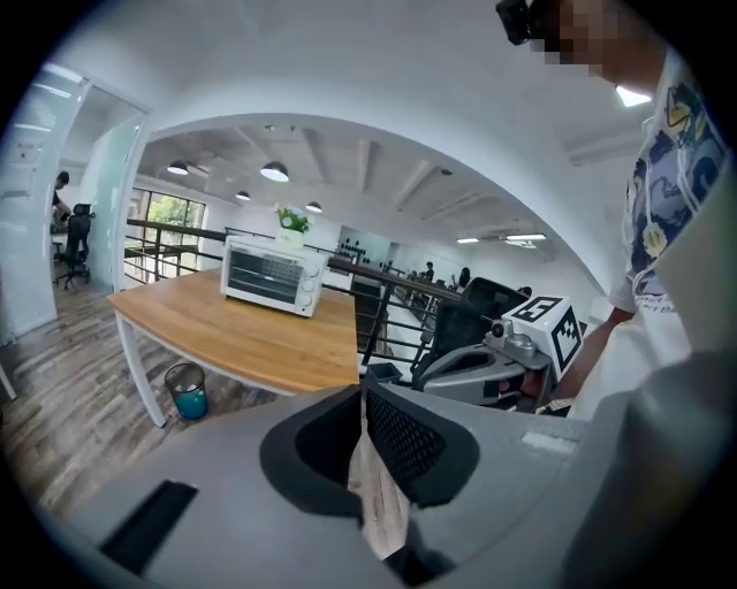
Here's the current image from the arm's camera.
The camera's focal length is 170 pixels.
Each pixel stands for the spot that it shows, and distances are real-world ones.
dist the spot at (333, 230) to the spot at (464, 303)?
598 centimetres
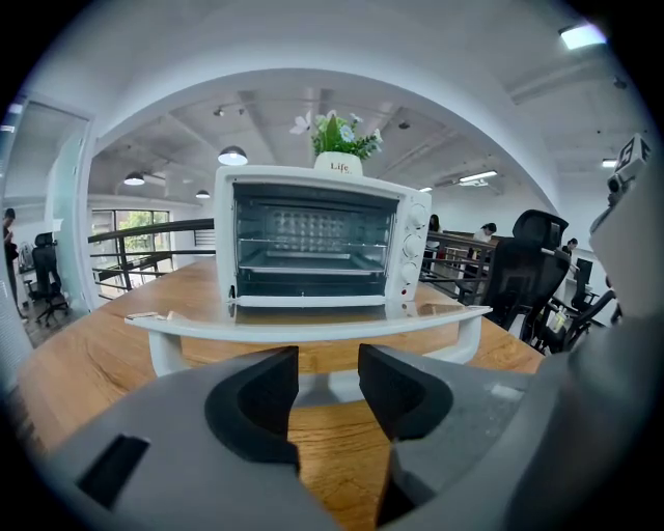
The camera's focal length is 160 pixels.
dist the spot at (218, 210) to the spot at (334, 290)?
26 centimetres
